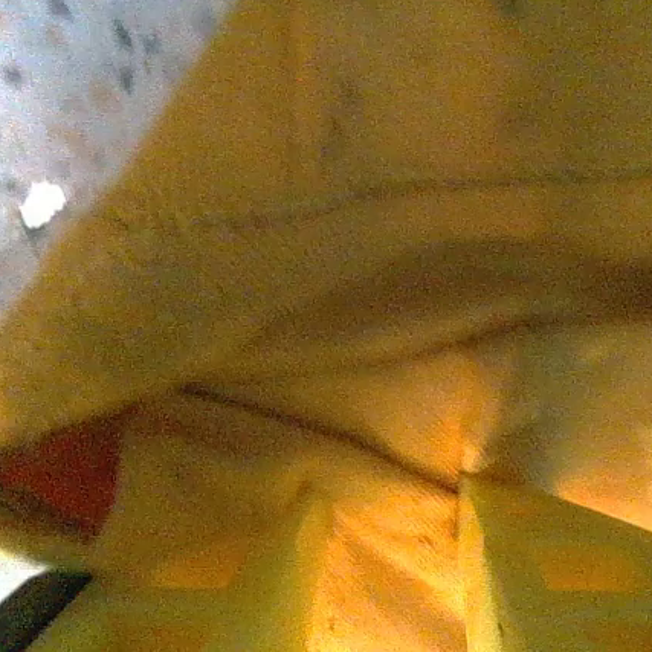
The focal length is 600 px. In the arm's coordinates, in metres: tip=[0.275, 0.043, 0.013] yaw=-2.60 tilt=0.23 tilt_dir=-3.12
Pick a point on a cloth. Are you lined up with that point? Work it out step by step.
Cloth: at (512, 220)
Where the gripper would land: (389, 503)
Offset right in the image ≈ 0.014 m
Offset up in the image ≈ 0.049 m
Image right, in the arm's axes = (cos(yaw), sin(yaw)) = (cos(-2.60), sin(-2.60)) = (-0.857, -0.516)
Image up, in the arm's axes = (-sin(yaw), cos(yaw)) = (0.516, -0.857)
Move = offset right × image right + offset up × image up = 0.014 × (-0.857, -0.516) + 0.049 × (0.516, -0.857) = (0.013, -0.049) m
Goal = tip + move = (0.275, 0.043) + (0.013, -0.049) = (0.288, -0.006) m
Distance to move = √(0.013² + (-0.049)²) = 0.051 m
Lined up (within 0.02 m)? 0.051 ≥ 0.02, so no
